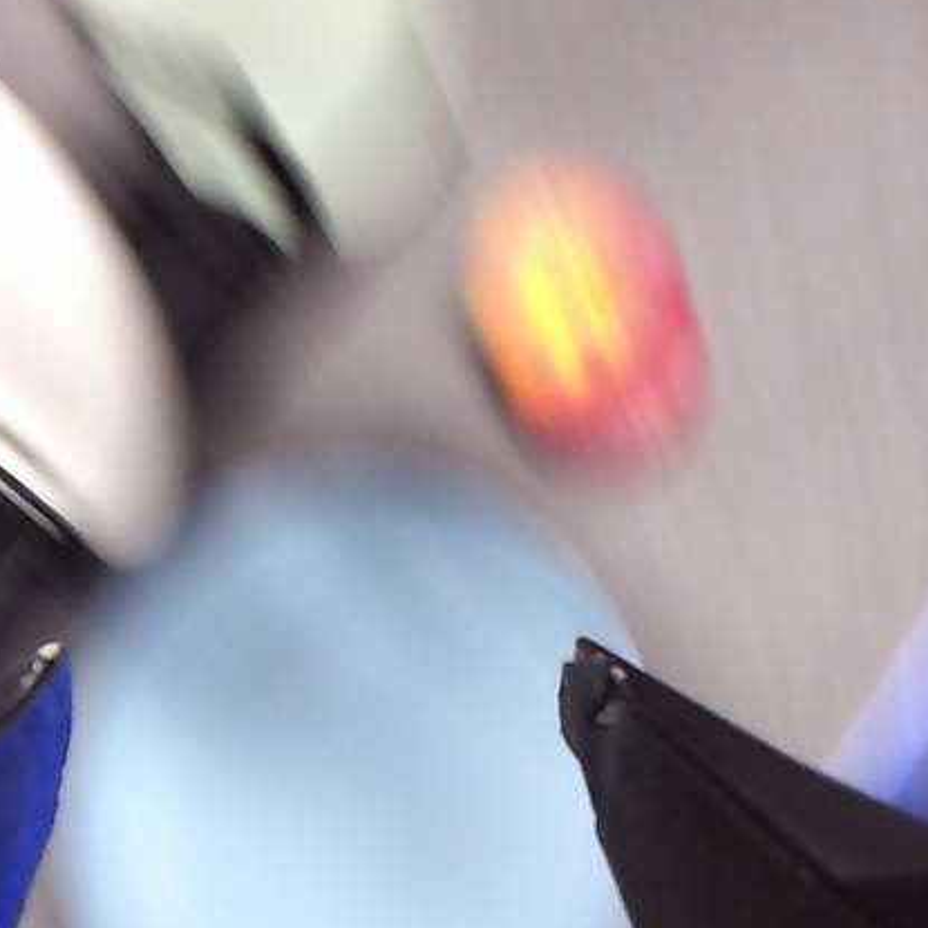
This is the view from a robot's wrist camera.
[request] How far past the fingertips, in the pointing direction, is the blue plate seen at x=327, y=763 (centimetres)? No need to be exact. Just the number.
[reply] 18
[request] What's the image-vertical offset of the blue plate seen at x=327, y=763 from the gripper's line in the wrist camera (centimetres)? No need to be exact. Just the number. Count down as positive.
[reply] 15
